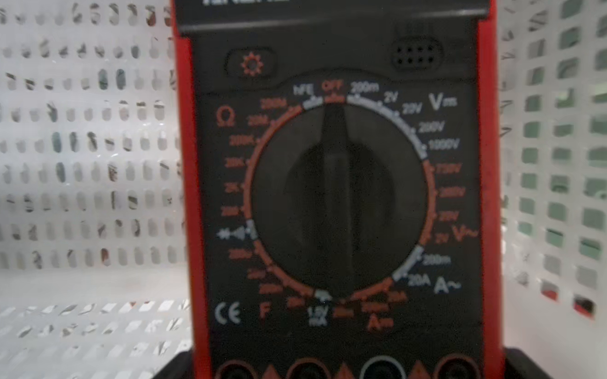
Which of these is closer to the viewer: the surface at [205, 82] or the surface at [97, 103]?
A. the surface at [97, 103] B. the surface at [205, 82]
B.
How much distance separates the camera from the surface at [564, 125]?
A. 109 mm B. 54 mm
A.
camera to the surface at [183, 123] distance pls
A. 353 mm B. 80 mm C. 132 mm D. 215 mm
B.
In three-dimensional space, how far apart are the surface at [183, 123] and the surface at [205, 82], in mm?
11 mm
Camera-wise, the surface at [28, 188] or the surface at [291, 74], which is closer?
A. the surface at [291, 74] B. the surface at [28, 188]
A.
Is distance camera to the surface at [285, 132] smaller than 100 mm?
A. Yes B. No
A.
